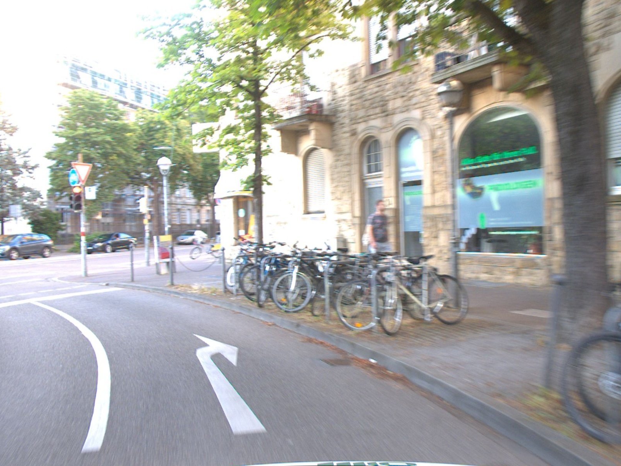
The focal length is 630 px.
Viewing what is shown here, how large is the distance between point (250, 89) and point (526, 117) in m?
7.42

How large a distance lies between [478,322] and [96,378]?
16.6 ft

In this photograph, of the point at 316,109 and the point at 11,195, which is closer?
the point at 316,109

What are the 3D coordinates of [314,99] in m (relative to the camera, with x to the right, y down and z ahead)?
(0.13, -4.06, 20.07)

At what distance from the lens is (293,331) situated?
32.0ft

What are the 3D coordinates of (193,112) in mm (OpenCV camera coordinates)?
(-3371, -3329, 18255)

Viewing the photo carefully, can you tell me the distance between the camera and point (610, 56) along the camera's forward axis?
21.3 feet

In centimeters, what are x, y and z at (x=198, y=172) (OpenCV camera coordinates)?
(-1163, -599, 6554)

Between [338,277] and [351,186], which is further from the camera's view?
[351,186]

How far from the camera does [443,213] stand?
50.0 feet

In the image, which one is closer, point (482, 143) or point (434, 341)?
point (434, 341)

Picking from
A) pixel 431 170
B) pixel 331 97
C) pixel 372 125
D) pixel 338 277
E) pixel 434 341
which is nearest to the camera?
pixel 434 341

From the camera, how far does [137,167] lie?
194 feet

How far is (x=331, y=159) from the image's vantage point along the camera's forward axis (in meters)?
19.2

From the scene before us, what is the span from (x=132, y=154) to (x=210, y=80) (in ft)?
159

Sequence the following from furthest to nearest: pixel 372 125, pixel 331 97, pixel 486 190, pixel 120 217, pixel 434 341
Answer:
pixel 120 217 → pixel 331 97 → pixel 372 125 → pixel 486 190 → pixel 434 341

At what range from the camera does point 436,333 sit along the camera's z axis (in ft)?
27.3

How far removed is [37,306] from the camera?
1354cm

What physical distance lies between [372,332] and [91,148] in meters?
47.4

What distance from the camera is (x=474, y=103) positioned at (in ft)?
46.4

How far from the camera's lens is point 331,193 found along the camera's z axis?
1925cm

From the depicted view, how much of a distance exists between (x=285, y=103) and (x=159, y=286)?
674 centimetres

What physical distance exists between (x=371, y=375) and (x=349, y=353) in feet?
3.92
